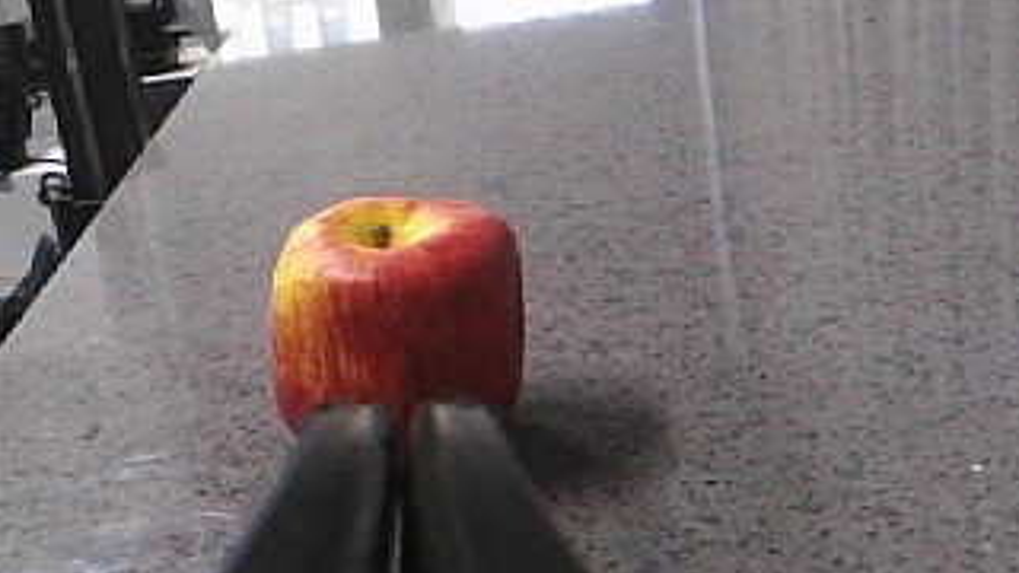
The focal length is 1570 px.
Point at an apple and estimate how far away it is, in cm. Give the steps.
Pixel: (393, 288)
Endpoints: (272, 313), (520, 313)
Span in the image = 520 - 272 = 248 px
Physical span: about 6.3 cm
Distance = focal length * physical span / span in the image = 1570 * 6.3 / 248 = 39.9 cm
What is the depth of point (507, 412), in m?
0.398
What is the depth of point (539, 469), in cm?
40.1
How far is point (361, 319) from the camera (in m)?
0.381
